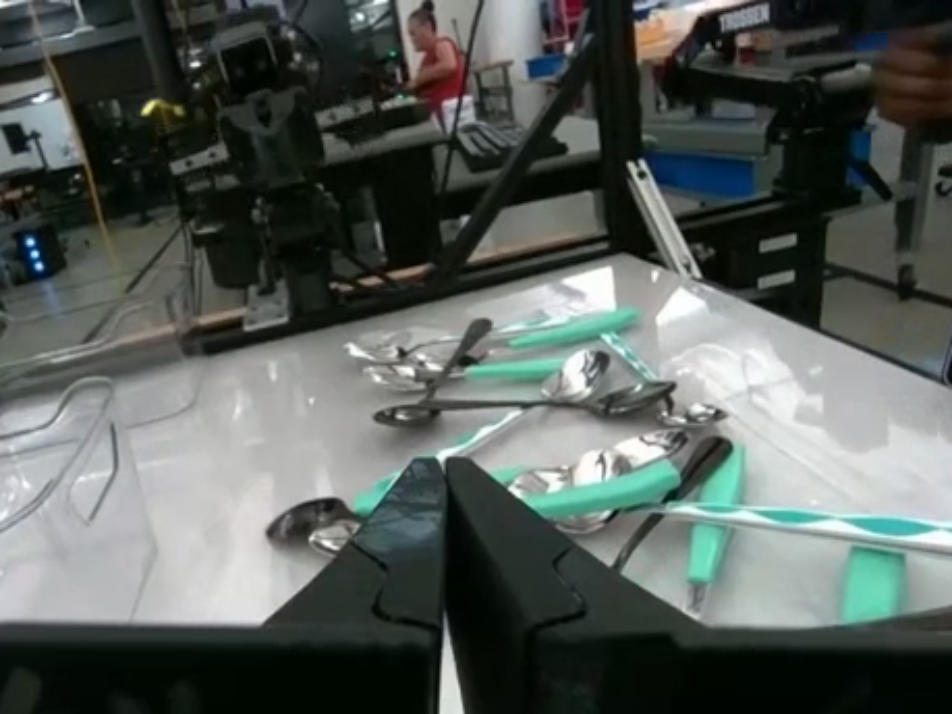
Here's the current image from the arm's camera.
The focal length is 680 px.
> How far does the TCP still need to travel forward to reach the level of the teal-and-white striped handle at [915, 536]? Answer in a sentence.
Looking down the gripper's axis, the fingertips are behind the teal-and-white striped handle at [915, 536] by 0.131 m.
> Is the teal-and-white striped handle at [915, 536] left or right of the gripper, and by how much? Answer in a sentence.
The left/right gap between the gripper fingers and the teal-and-white striped handle at [915, 536] measures 0.202 m right.
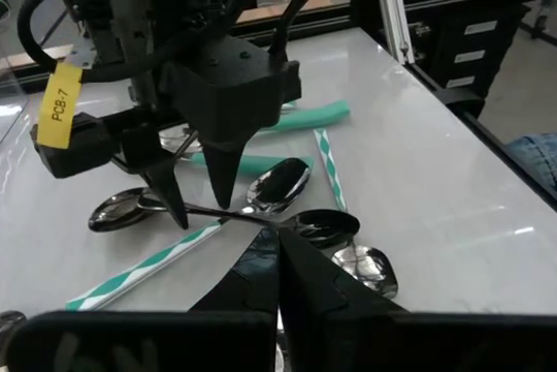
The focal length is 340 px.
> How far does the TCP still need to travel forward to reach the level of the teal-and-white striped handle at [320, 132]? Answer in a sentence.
Looking down the gripper's axis, the fingertips are behind the teal-and-white striped handle at [320, 132] by 0.216 m.
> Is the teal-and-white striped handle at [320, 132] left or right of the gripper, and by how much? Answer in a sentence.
The left/right gap between the gripper fingers and the teal-and-white striped handle at [320, 132] measures 0.062 m right.
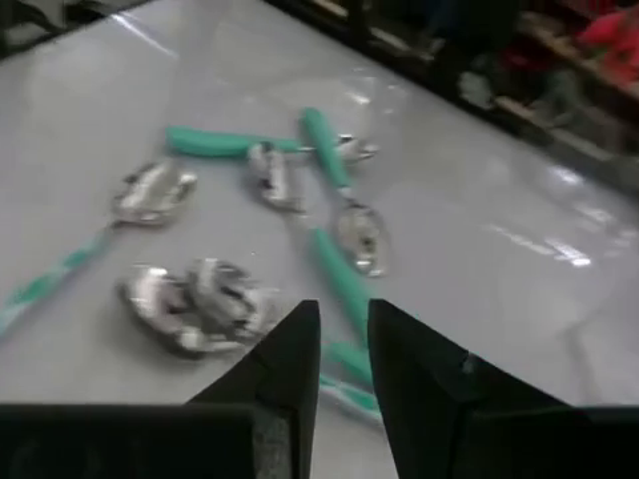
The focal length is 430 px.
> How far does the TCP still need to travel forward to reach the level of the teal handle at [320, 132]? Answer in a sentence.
Looking down the gripper's axis, the fingertips are behind the teal handle at [320, 132] by 0.297 m.
